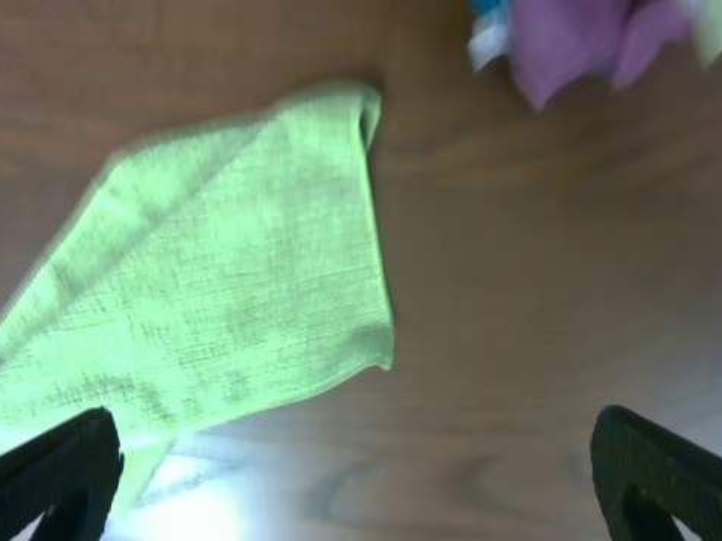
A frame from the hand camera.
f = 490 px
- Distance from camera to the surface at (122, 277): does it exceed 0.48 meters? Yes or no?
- No
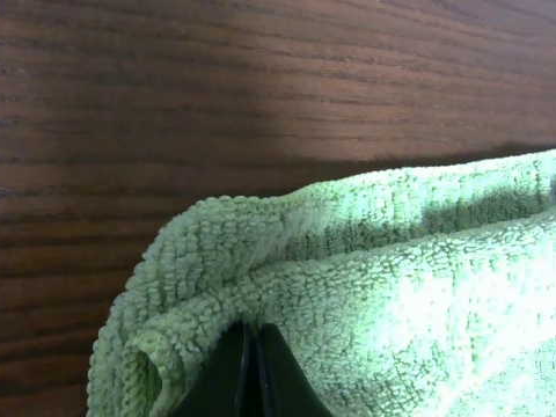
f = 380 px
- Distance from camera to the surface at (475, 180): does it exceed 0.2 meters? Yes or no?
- No
